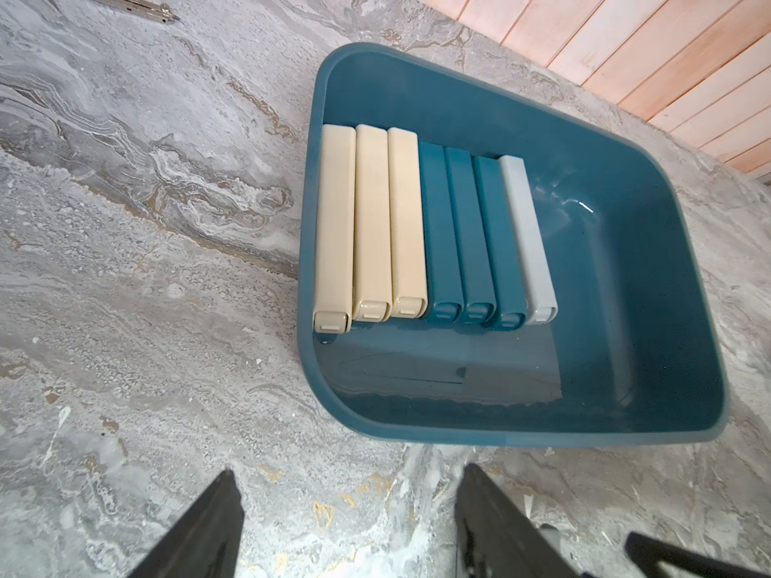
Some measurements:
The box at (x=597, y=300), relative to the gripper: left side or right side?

right

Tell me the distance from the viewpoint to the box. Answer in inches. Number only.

12.7

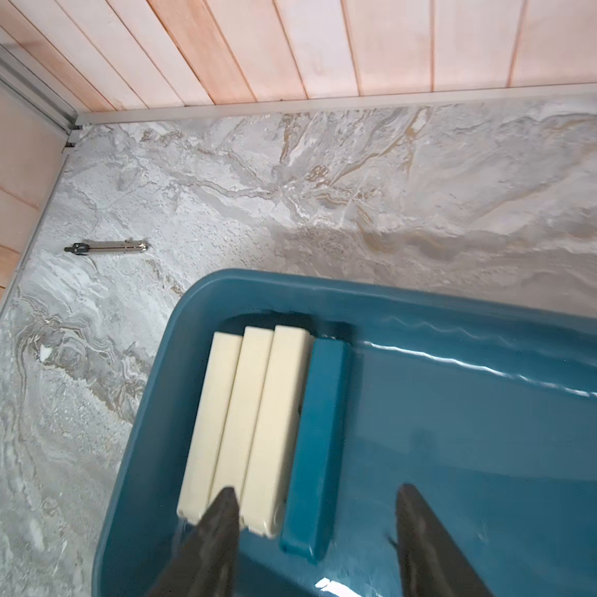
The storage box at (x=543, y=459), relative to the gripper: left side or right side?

right

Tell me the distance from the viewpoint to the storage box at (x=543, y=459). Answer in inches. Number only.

8.8

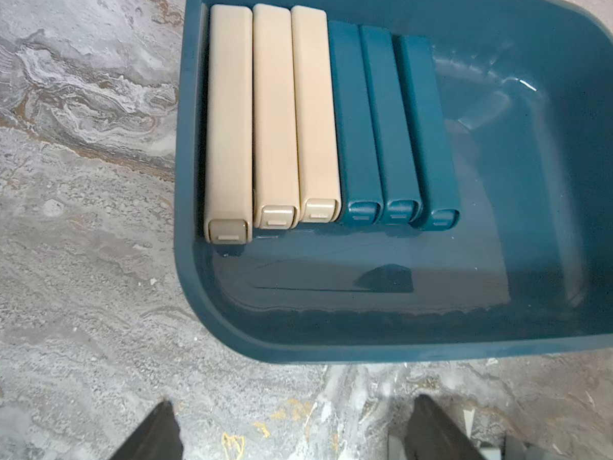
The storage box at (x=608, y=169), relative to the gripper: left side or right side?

right

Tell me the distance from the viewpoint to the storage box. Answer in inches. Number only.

11.0

